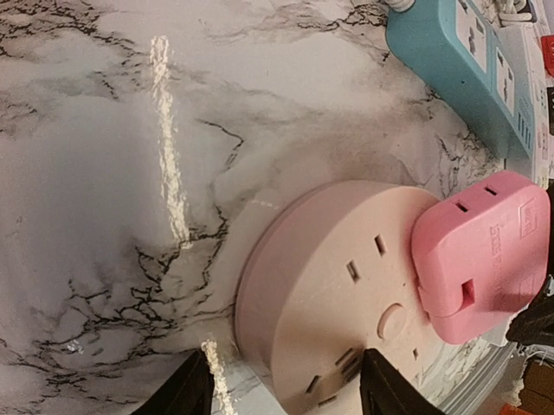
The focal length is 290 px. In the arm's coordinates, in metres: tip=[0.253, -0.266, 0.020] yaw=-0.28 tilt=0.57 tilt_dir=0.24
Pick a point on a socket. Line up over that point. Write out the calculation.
Socket: at (329, 294)
Spot straight below the gripper: (285, 365)
Gap right in the picture ≈ 0.008 m
Gap up in the picture ≈ 0.031 m
Picture right, in the arm's axes = (cos(yaw), sin(yaw)) = (cos(-0.28), sin(-0.28)) = (0.961, -0.276)
Picture up, in the arm's axes = (-sin(yaw), cos(yaw)) = (0.276, 0.961)
Move = gap right × picture right + gap up × picture up = 0.008 × (0.961, -0.276) + 0.031 × (0.276, 0.961) = (0.016, 0.028) m
New position = tip + move = (0.253, -0.266) + (0.016, 0.028) = (0.269, -0.238) m
Distance to move = √(0.016² + 0.028²) = 0.032 m
Lined up to begin with (within 0.02 m)? 0.032 ≥ 0.02, so no
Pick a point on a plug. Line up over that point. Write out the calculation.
Plug: at (480, 251)
Spot straight below the gripper: (285, 365)
Gap right in the picture ≈ 0.055 m
Gap up in the picture ≈ 0.041 m
Picture right, in the arm's axes = (cos(yaw), sin(yaw)) = (cos(-0.28), sin(-0.28)) = (0.961, -0.276)
Picture up, in the arm's axes = (-sin(yaw), cos(yaw)) = (0.276, 0.961)
Move = gap right × picture right + gap up × picture up = 0.055 × (0.961, -0.276) + 0.041 × (0.276, 0.961) = (0.064, 0.024) m
New position = tip + move = (0.253, -0.266) + (0.064, 0.024) = (0.317, -0.242) m
Distance to move = √(0.064² + 0.024²) = 0.068 m
Lined up to begin with (within 0.02 m)? 0.068 ≥ 0.02, so no
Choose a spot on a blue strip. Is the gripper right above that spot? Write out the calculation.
Blue strip: at (467, 60)
Spot straight below the gripper: (285, 365)
Gap right in the picture ≈ 0.089 m
Gap up in the picture ≈ 0.118 m
Picture right, in the arm's axes = (cos(yaw), sin(yaw)) = (cos(-0.28), sin(-0.28)) = (0.961, -0.276)
Picture up, in the arm's axes = (-sin(yaw), cos(yaw)) = (0.276, 0.961)
Move = gap right × picture right + gap up × picture up = 0.089 × (0.961, -0.276) + 0.118 × (0.276, 0.961) = (0.118, 0.089) m
New position = tip + move = (0.253, -0.266) + (0.118, 0.089) = (0.371, -0.177) m
Distance to move = √(0.118² + 0.089²) = 0.148 m
Lined up (within 0.02 m)? 0.148 ≥ 0.02, so no
